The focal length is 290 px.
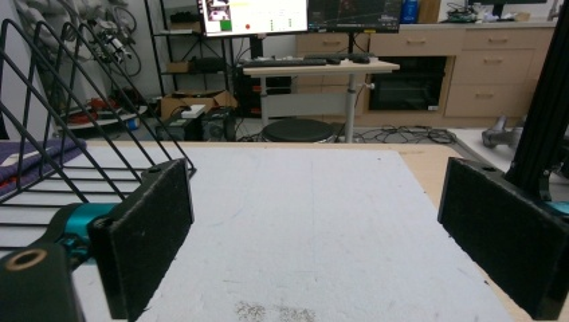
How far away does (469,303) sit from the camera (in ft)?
0.62

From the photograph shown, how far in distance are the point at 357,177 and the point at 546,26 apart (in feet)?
9.38

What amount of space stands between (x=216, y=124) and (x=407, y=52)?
1632 mm

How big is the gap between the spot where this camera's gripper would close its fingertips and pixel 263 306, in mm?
121

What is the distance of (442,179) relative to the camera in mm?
390

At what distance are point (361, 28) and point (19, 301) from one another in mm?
1920

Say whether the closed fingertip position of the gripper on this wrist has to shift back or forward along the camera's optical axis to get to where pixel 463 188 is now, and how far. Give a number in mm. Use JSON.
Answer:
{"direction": "back", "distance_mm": 24}

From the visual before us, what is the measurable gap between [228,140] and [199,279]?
1.69 metres

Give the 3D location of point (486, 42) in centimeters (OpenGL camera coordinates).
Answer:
(157.8, 92.4, -226.5)

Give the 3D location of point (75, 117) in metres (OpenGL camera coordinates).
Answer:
(-1.799, 0.368, -2.490)

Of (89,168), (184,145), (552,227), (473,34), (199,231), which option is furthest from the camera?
(473,34)

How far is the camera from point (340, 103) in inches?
78.33

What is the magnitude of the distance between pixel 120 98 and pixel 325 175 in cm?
308.9

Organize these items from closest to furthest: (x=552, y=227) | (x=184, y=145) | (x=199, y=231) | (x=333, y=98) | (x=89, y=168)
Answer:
(x=552, y=227) → (x=199, y=231) → (x=89, y=168) → (x=184, y=145) → (x=333, y=98)

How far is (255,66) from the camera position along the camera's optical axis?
59.71 inches

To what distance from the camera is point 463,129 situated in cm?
247.3

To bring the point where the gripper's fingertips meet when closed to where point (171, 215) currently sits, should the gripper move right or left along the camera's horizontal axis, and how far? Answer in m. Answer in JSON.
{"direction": "left", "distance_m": 0.042}

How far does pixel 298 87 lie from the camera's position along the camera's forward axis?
2.52 m

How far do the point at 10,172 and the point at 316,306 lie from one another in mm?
402

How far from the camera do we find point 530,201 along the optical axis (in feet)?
0.22

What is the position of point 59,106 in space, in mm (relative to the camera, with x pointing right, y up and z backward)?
(-1886, 449, -2423)

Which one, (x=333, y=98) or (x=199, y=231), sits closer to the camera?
(x=199, y=231)

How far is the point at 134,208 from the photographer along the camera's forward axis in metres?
0.07

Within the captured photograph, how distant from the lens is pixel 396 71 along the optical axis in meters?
2.46

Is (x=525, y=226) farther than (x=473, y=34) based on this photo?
No

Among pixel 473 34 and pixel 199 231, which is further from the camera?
pixel 473 34

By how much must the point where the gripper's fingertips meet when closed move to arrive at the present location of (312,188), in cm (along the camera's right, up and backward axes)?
(2.2, -2.6, -22.2)
